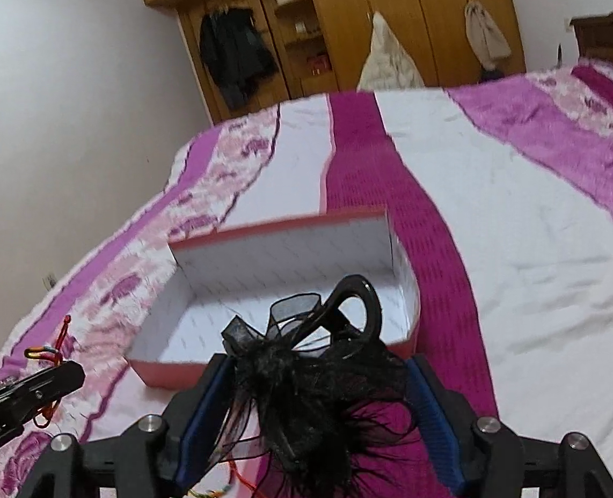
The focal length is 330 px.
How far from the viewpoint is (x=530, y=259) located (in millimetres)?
310

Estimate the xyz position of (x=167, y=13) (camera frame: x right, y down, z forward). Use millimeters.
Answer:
(-1383, -2371, 2441)

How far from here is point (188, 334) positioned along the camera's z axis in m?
0.36

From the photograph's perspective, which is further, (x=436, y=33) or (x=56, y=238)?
(x=436, y=33)

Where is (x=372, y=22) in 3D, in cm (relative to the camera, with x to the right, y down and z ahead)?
(47.8, -174.1, 204.6)

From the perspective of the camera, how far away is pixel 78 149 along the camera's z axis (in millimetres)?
1604

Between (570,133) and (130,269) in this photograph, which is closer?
(130,269)

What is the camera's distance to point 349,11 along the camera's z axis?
201.9cm

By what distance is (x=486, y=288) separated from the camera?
0.969ft

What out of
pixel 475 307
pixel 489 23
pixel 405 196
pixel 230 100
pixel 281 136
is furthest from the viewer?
pixel 230 100

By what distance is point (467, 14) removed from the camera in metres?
1.82

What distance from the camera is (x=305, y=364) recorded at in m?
0.09

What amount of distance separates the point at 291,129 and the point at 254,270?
0.88 meters

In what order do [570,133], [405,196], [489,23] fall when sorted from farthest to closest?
[489,23] → [570,133] → [405,196]

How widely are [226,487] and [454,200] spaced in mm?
481

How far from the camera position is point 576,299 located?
0.24 meters

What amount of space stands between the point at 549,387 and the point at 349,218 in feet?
0.82

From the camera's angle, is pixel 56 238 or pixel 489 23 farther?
pixel 489 23

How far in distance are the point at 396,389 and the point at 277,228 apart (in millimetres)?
289

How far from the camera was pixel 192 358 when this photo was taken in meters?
0.32

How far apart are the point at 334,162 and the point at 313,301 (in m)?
0.74

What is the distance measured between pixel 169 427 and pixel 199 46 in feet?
11.59

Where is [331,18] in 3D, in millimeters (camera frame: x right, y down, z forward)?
(176, -1778, 2071)
